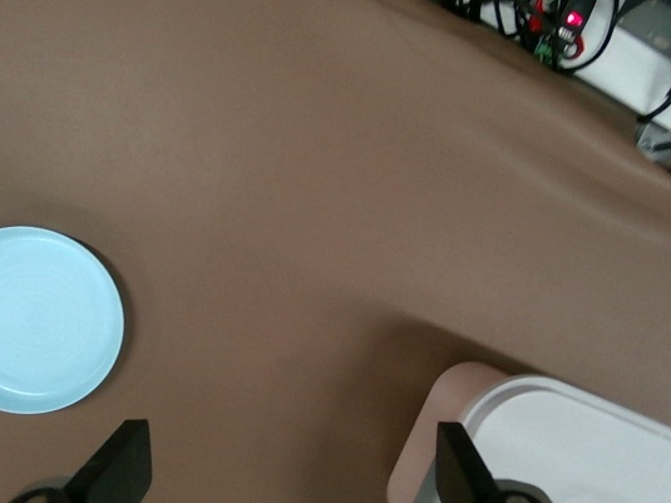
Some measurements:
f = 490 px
How much left-right adjustment before the fingers are lined up with the blue plate at (25, 321)?
0.290 metres to the left.
